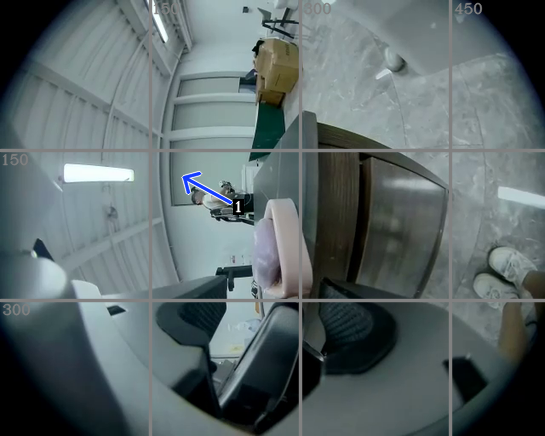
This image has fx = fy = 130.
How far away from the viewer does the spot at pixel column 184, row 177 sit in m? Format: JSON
{"answer_m": 2.63}
